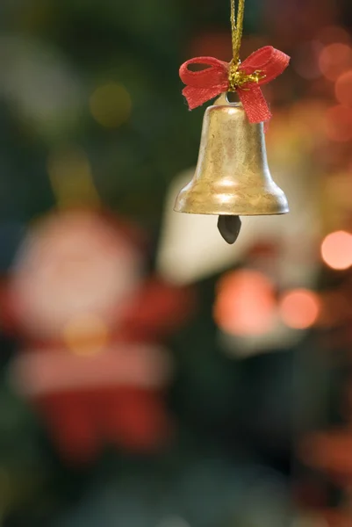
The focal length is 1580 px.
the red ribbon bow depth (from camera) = 44.1 centimeters
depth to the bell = 46.5 centimeters
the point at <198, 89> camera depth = 43.9 centimeters
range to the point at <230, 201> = 44.8 centimeters
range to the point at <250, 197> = 45.2 centimeters
